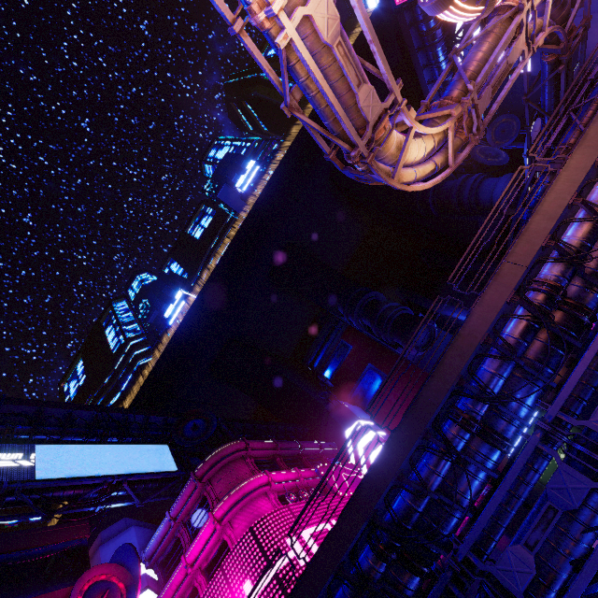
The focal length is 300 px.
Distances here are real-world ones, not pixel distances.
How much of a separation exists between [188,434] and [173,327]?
50.2m

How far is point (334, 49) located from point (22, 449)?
3602 centimetres

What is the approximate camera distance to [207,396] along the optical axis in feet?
227

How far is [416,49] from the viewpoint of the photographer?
38.8 metres

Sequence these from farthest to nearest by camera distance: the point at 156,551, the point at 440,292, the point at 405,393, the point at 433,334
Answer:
the point at 440,292 > the point at 405,393 > the point at 433,334 > the point at 156,551

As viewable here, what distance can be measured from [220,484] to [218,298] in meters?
41.1

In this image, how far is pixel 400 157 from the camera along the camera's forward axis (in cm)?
1155

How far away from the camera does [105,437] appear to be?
32000 millimetres

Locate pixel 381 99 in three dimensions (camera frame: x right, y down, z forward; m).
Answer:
(18.22, -43.95, 65.88)

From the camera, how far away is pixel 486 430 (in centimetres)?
988

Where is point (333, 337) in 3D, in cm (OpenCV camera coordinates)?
(781, 888, 6844)

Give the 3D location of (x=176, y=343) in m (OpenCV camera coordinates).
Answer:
(-28.07, 10.14, 68.31)

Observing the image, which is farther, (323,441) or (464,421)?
(323,441)

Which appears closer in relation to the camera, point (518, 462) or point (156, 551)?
point (518, 462)

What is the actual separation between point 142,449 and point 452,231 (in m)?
59.5

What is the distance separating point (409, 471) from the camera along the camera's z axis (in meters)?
10.5

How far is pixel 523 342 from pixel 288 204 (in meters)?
59.1

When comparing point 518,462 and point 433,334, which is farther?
point 433,334

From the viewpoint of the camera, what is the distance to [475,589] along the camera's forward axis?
3259 centimetres

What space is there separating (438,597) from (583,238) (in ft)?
39.1

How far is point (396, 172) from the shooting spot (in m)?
11.7

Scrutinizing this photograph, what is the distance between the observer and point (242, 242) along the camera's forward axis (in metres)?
66.9

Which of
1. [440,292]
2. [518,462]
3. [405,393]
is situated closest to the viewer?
[518,462]
